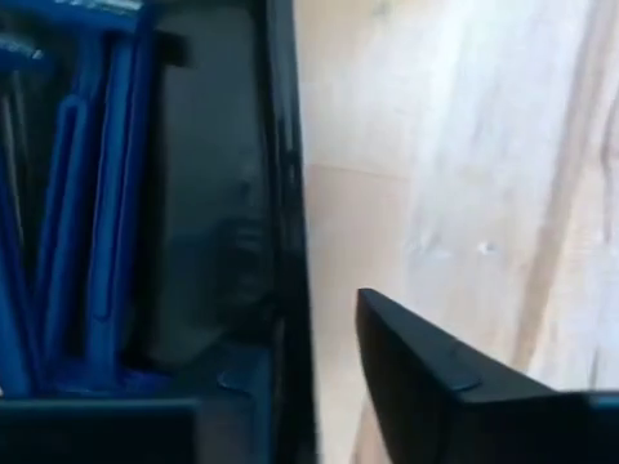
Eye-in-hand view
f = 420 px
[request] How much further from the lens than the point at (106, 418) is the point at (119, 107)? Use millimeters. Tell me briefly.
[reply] 81 millimetres more distance.
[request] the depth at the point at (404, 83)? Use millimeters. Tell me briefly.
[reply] I'd estimate 116 millimetres.
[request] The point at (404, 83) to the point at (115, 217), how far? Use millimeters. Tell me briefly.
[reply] Approximately 88 millimetres.
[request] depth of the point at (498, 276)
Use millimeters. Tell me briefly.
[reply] Roughly 119 millimetres from the viewpoint.
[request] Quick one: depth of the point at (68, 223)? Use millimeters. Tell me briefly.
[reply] Maybe 112 millimetres.
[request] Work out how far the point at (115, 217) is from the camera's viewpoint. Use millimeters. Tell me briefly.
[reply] Looks like 115 millimetres.
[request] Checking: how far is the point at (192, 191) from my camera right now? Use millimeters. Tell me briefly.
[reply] Roughly 121 millimetres.
